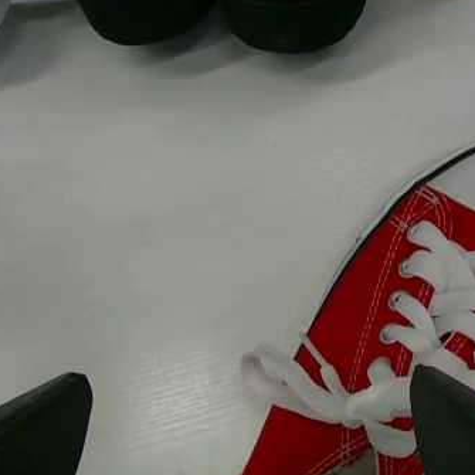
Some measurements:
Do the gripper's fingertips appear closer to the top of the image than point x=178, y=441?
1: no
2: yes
2

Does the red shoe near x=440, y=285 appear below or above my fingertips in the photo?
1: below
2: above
2

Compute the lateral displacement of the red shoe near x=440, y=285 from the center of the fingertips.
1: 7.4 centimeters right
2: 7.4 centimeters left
1

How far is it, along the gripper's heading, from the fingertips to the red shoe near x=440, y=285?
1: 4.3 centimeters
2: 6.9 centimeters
2

